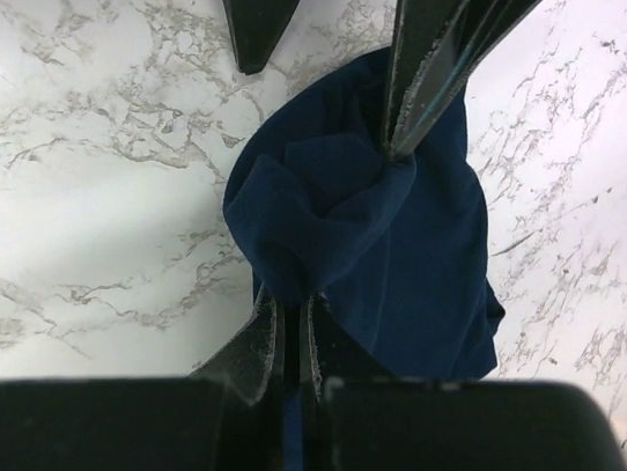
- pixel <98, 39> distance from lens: 0.184 metres
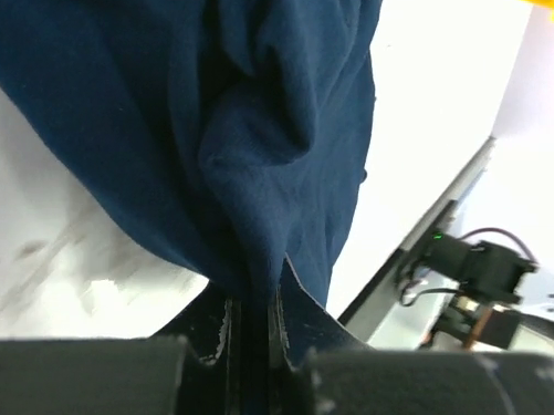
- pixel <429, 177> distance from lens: 0.570 metres
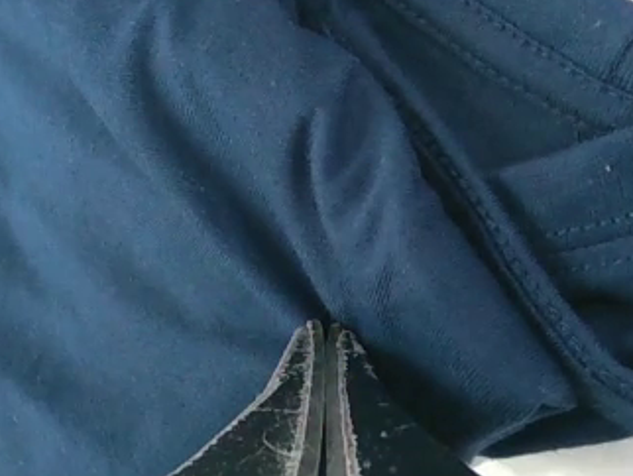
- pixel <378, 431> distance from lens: 0.095 metres
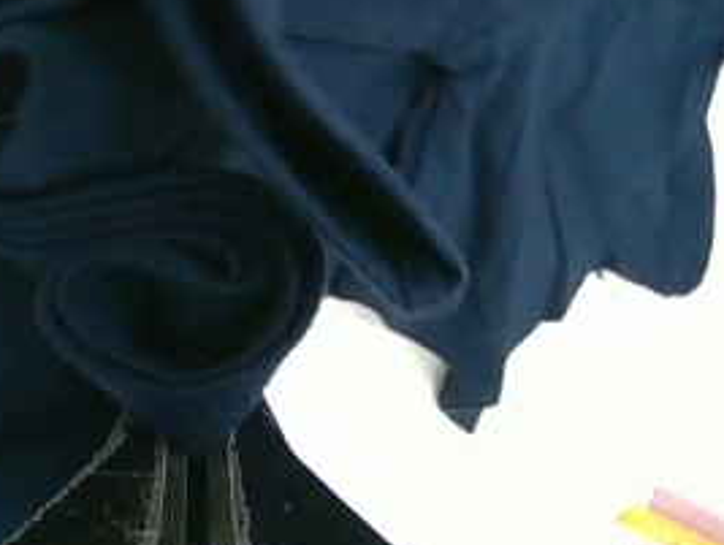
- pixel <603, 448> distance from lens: 0.577 metres
